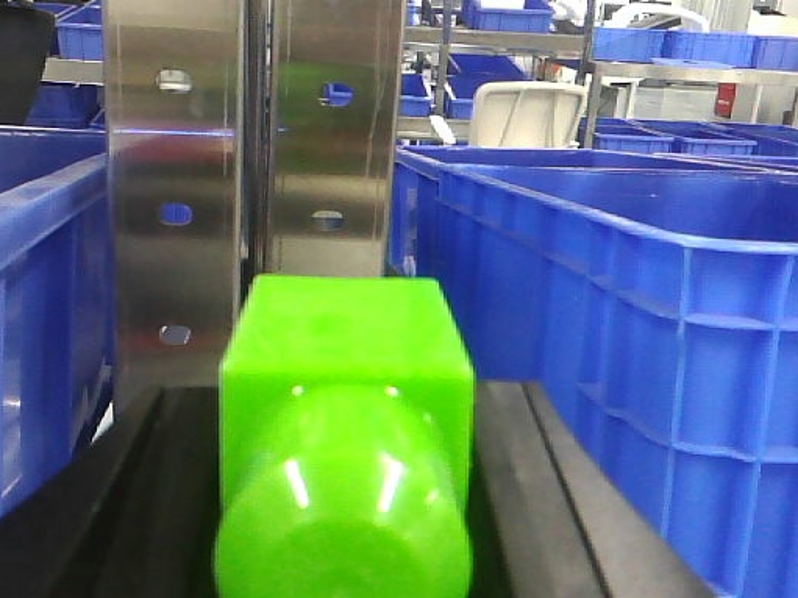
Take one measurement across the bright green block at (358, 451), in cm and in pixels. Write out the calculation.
True size ≈ 2.9 cm
Edge pixels: (221, 450), (468, 452)
Size in pixels = √((468 − 221)² + (452 − 450)²) = 247 px
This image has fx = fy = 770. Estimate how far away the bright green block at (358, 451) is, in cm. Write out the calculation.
Depth = focal length × true size ÷ size in pixels = 770 × 2.9 ÷ 247 = 9.0 cm
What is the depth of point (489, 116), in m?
2.69
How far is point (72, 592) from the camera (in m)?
0.07
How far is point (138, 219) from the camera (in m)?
0.27
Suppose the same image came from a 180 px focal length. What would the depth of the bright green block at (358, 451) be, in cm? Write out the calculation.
Depth = focal length × true size ÷ size in pixels = 180 × 2.9 ÷ 247 = 2.1 cm
